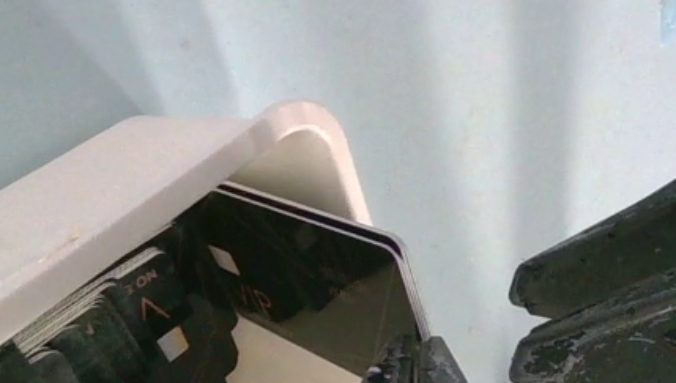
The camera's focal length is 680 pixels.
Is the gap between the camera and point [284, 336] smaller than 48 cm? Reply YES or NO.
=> YES
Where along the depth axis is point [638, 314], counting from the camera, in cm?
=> It's 13.6 cm away.
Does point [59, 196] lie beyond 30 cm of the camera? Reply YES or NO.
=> NO
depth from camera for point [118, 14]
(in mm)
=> Estimated at 181 mm.
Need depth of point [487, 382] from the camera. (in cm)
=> It's roughly 35.1 cm from the lens.
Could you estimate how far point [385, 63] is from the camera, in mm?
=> The camera is 251 mm from point [385, 63].
